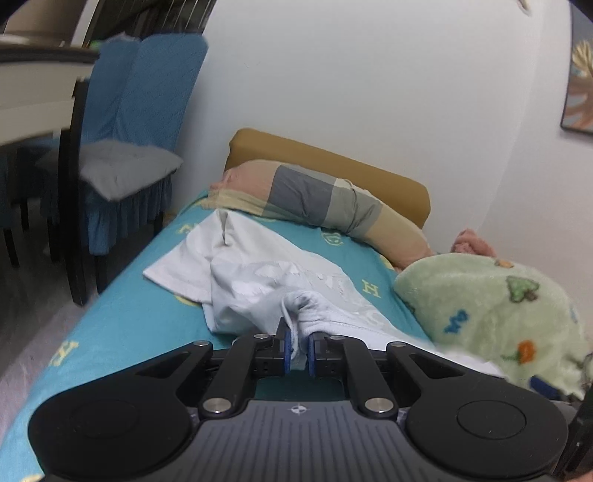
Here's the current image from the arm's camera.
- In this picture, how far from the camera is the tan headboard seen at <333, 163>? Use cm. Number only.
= 98.9
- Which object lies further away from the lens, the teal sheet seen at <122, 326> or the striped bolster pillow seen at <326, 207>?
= striped bolster pillow
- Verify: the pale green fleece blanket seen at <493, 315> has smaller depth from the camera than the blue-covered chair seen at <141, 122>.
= Yes
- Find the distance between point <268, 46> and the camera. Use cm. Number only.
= 88.1
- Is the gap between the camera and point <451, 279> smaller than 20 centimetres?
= No
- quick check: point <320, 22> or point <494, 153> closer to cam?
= point <320, 22>
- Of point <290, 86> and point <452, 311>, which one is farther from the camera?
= point <290, 86>
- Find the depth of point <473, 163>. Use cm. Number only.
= 102.9
